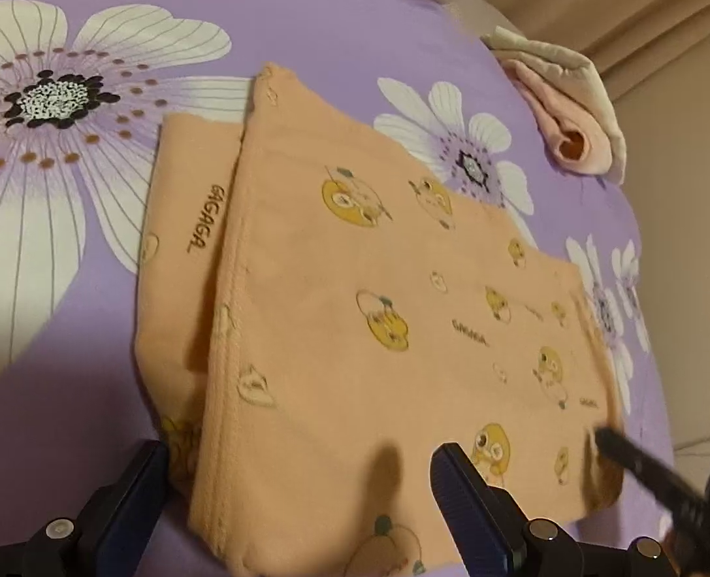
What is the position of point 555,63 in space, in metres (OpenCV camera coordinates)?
(0.309, -0.347, 0.488)

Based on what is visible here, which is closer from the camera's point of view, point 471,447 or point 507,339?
point 471,447

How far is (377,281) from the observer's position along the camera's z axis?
0.173 meters

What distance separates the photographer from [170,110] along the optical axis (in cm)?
16.7

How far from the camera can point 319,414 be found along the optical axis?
116 millimetres

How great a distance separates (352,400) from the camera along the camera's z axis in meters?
0.129

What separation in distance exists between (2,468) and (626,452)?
1.107ft

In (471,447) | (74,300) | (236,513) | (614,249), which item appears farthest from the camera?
(614,249)

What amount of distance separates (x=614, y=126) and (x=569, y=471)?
57.4cm

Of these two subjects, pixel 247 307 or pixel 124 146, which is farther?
pixel 124 146

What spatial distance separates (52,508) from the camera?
72 millimetres

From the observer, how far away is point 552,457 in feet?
0.698

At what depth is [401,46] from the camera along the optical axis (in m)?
0.378

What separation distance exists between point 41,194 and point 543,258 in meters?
0.379

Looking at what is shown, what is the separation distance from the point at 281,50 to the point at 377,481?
0.916 ft

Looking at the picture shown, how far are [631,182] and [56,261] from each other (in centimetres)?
156.6

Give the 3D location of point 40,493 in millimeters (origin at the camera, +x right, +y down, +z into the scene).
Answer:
(-83, 52, 72)

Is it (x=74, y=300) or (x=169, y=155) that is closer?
(x=74, y=300)

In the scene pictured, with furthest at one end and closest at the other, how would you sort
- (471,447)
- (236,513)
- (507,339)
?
(507,339) > (471,447) > (236,513)

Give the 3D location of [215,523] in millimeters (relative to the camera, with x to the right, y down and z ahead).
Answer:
(-32, 54, 78)

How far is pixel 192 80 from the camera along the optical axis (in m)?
0.186

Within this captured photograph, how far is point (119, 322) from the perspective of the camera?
111mm

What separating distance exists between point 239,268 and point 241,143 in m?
0.076
